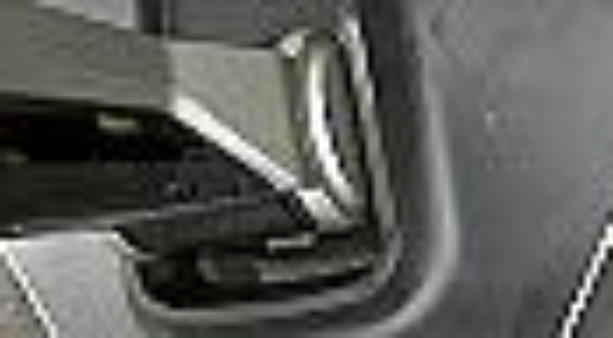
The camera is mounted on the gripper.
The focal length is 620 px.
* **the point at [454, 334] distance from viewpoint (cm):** 38.3
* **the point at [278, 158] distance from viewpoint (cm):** 35.7
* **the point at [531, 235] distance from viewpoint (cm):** 36.8
